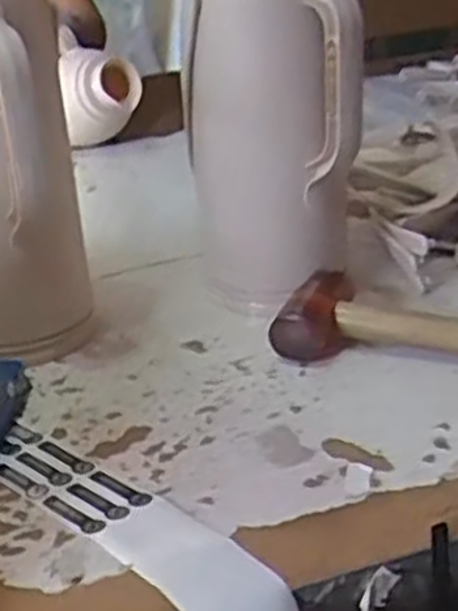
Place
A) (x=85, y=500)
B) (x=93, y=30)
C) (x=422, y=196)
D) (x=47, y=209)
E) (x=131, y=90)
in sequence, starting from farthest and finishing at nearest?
(x=93, y=30), (x=131, y=90), (x=422, y=196), (x=47, y=209), (x=85, y=500)

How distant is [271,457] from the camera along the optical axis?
2.024 ft

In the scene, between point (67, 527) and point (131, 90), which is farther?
point (131, 90)

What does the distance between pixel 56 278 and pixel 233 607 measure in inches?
14.17

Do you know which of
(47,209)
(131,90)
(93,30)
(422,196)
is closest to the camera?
(47,209)

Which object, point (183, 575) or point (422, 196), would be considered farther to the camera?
point (422, 196)

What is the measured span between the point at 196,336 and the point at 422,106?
57.9 centimetres

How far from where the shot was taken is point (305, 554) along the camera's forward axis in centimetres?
53.3

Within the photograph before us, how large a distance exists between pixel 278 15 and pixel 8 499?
42.9 centimetres

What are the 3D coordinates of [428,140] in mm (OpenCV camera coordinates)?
(219, -181, 1058)

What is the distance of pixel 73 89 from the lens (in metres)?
1.345

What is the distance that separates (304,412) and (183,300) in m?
0.224

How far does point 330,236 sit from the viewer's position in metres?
0.887

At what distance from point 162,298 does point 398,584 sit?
1.298 feet

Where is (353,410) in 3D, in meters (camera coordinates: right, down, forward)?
(0.090, 0.076, 0.671)

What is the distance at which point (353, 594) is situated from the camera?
0.532 metres

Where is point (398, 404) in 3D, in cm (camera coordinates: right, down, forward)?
(12.3, 7.3, 68.1)

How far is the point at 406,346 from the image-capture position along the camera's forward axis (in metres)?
0.744

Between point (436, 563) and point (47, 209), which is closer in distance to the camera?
point (436, 563)

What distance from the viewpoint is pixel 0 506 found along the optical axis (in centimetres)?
57.6

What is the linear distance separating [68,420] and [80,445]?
3.7 centimetres

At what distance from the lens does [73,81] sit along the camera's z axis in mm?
1337

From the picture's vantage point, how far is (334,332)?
2.476ft
